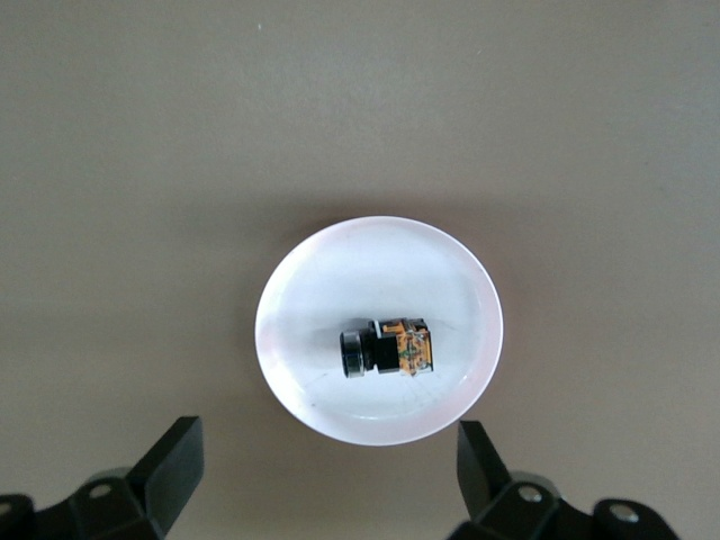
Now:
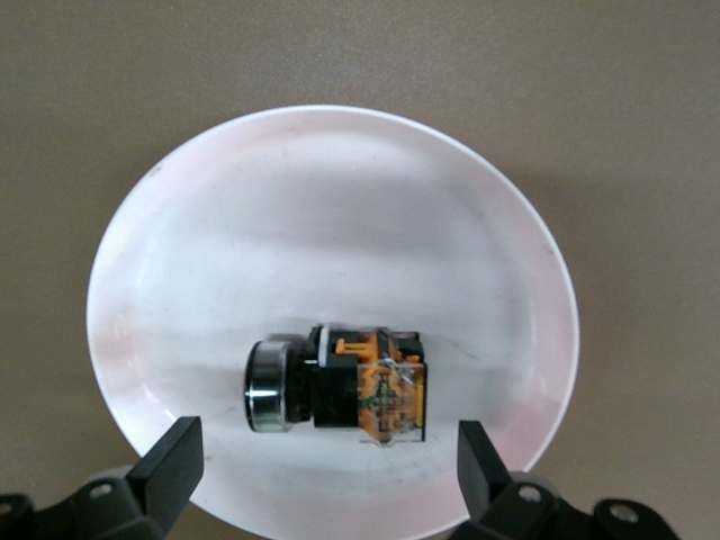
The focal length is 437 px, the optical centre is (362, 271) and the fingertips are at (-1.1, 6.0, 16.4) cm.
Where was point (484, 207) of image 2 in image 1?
[448, 252]
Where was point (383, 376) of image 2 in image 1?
[409, 339]
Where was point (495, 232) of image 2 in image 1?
[455, 263]
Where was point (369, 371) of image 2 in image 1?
[402, 338]
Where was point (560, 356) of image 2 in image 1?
[495, 323]
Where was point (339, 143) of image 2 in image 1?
[374, 230]
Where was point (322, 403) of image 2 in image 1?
[381, 356]
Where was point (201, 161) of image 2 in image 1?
[306, 248]
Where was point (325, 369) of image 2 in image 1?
[380, 339]
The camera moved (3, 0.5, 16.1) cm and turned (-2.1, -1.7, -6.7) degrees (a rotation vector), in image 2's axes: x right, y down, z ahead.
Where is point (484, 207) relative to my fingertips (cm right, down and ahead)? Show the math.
In image 1: (448, 252)
Lens distortion: small
Without the rotation = (448, 252) rotated by (2.1, 1.7, 6.7) degrees = (464, 247)
Shift in y = 247 - 207 = 40 px
Pixels from centre = 247 - 271 = -24 px
Depth = (focal length * move down - pixels from centre * move ahead) / shift = (437 * 0.5 - (-24) * 16.1) / 40 = (218.5 - (-386.4)) / 40 = 604.9 / 40 = 15.1 cm
Right of the camera = (x - centre x) * depth / focal length = (484 - 362) * 15.1 / 437 = 4.2 cm
Down from the camera = (y - centre y) * depth / focal length = (207 - 271) * 15.1 / 437 = -2.2 cm
From the fingertips = (right, down, depth) - fingertips = (4.2, -2.2, 15.1) - (-1.1, 6.0, 16.4) = (5.3, -8.2, -1.3) cm
If I closed now, would that point be between the fingertips? no
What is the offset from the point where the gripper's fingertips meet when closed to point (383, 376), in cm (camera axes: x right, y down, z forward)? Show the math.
In image 1: (409, 339)
Lens distortion: small
Without the rotation = (409, 339) rotated by (2.1, 1.7, 6.7) degrees = (415, 329)
Shift in y = 329 - 376 = -47 px
Pixels from centre = 329 - 271 = 58 px
Depth = (focal length * move down - pixels from centre * move ahead) / shift = (437 * 0.5 - 58 * 16.1) / (-47) = (218.5 - 933.8) / (-47) = -715.3 / (-47) = 15.2 cm
Right of the camera = (x - centre x) * depth / focal length = (383 - 362) * 15.2 / 437 = 0.7 cm
Down from the camera = (y - centre y) * depth / focal length = (376 - 271) * 15.2 / 437 = 3.7 cm
From the fingertips = (right, down, depth) - fingertips = (0.7, 3.7, 15.2) - (-1.1, 6.0, 16.4) = (1.8, -2.3, -1.2) cm
If I closed now, would that point be between the fingertips? no
